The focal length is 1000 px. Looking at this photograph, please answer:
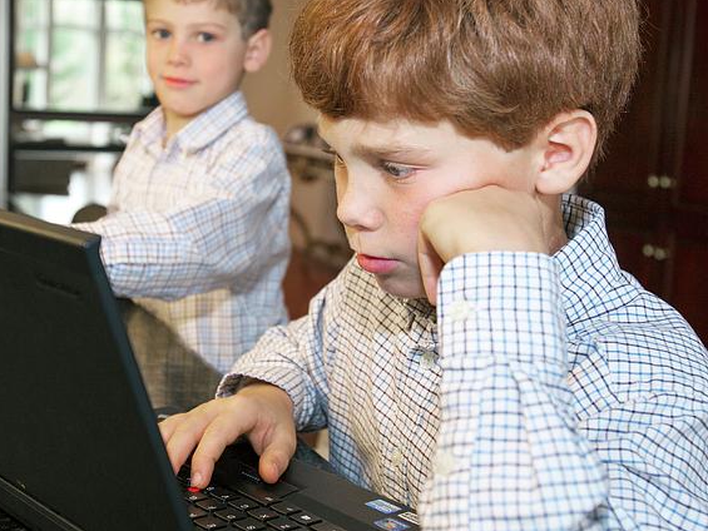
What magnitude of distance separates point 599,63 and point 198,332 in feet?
3.18

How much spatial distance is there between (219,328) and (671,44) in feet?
7.03

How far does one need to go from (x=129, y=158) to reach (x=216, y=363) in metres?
0.45

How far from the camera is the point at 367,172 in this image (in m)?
0.72

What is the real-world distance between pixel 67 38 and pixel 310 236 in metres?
3.07

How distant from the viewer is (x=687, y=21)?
122 inches

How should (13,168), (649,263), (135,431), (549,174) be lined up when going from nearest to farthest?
(135,431), (549,174), (649,263), (13,168)

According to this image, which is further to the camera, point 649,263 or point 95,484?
point 649,263

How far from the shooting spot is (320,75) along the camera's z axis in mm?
740

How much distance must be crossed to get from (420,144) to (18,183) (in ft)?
11.4

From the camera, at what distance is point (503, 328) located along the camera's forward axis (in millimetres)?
602

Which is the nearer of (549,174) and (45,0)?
(549,174)

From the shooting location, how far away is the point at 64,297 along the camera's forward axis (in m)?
0.47

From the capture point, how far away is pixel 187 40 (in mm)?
1638

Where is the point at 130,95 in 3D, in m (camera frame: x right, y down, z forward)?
(-0.90, -0.69, 3.96)

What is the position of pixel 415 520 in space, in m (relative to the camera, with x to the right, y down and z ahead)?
(0.04, 0.17, 0.67)

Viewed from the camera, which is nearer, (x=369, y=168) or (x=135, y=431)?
(x=135, y=431)

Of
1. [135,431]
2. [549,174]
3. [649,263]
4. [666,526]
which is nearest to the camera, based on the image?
[135,431]

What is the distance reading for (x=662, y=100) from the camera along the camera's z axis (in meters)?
3.20

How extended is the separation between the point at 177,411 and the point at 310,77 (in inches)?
13.3

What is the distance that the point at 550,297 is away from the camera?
613 millimetres

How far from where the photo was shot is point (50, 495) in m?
0.61

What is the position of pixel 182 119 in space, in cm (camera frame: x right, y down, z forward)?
(-29, -25, 168)
